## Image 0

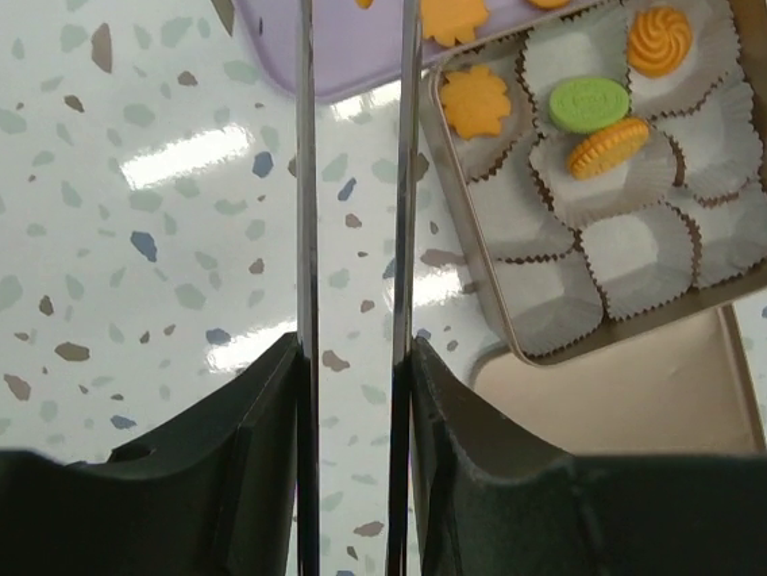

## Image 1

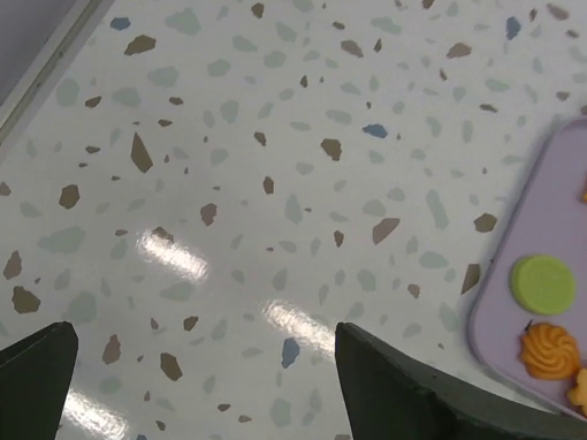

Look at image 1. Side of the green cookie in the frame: right.
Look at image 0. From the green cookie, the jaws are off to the left as seen in the photo.
